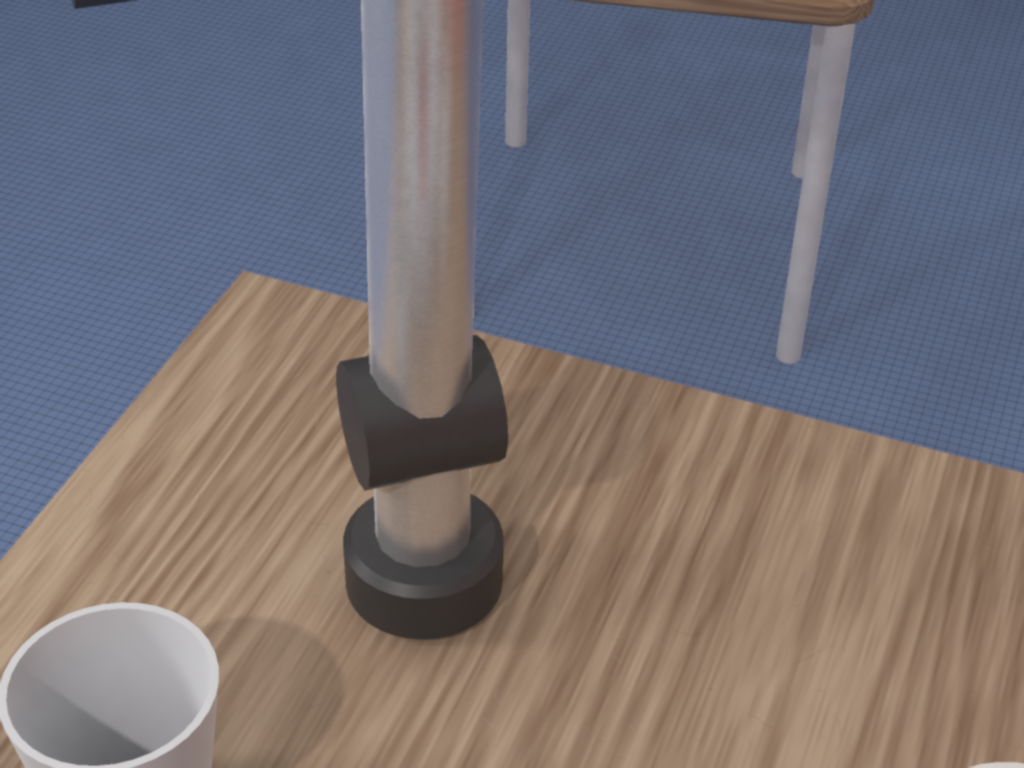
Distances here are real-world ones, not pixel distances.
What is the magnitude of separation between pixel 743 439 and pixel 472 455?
0.691 ft

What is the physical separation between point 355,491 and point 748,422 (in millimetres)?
206

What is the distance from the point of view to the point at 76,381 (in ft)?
6.41

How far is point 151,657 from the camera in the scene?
0.70 meters

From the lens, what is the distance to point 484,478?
0.87 meters

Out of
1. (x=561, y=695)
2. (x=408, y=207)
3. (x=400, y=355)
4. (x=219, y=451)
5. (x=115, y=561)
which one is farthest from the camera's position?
(x=219, y=451)

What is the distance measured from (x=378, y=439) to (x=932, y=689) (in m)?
0.27

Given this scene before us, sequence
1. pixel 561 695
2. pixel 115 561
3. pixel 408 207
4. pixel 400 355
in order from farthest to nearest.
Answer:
1. pixel 115 561
2. pixel 561 695
3. pixel 400 355
4. pixel 408 207

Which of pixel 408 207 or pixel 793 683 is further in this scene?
pixel 793 683

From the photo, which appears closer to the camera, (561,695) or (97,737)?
(97,737)

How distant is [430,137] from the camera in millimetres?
618

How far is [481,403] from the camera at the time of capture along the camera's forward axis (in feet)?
2.37

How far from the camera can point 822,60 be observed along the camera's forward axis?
1754 mm

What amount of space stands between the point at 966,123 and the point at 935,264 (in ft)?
1.11

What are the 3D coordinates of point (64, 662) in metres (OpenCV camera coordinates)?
(-0.176, 0.109, 0.689)

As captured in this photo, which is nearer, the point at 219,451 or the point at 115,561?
the point at 115,561

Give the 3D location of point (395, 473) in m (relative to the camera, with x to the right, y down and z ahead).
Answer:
(-0.048, 0.037, 0.724)

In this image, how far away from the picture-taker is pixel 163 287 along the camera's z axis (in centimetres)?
208.4

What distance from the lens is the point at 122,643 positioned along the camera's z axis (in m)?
0.70

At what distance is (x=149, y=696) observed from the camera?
0.71m

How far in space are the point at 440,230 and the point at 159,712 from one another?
9.17 inches

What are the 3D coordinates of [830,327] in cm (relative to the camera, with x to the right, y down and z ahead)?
(37.2, -6.6, 205.0)

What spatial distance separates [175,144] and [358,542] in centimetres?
162.3
